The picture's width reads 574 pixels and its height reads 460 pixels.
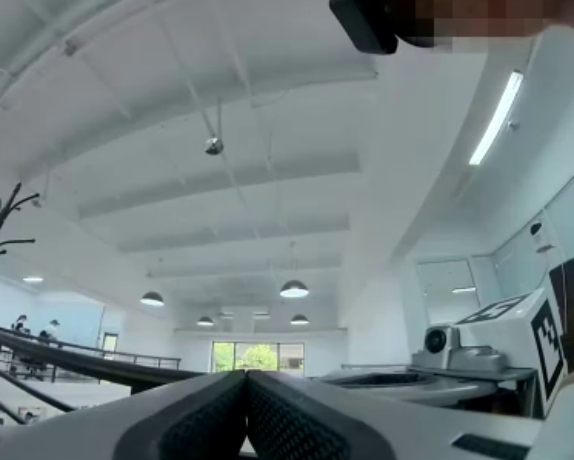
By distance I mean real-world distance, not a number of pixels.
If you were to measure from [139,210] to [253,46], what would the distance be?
3587 mm

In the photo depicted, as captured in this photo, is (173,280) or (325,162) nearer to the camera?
(325,162)

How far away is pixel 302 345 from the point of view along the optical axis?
7.215 meters

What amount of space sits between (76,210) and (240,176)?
3.707 m

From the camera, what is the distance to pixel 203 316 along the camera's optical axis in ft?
22.341

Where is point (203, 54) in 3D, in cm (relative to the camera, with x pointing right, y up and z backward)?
(-80.8, 194.5, -215.1)

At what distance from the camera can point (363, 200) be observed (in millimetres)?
4331

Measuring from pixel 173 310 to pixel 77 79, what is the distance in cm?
642.6

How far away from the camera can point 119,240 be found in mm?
4907

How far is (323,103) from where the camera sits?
9.754ft

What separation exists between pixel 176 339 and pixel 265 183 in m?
5.667

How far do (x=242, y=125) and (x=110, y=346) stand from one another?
261.66 inches

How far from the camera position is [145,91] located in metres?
2.344

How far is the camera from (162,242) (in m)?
4.975

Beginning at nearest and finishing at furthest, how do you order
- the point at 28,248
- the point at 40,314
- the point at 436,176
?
the point at 436,176, the point at 28,248, the point at 40,314

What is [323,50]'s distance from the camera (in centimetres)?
235.4

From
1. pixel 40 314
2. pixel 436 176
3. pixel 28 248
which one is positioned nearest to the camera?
pixel 436 176

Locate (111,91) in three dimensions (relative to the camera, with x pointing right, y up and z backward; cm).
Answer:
(-199.8, 176.5, -213.0)

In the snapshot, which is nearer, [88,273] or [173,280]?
[88,273]

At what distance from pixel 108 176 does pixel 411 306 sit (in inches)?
214.85

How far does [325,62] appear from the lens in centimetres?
248.7

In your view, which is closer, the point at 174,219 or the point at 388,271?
the point at 388,271

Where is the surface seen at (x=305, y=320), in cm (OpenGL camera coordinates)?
(67.7, -298.6, -739.8)
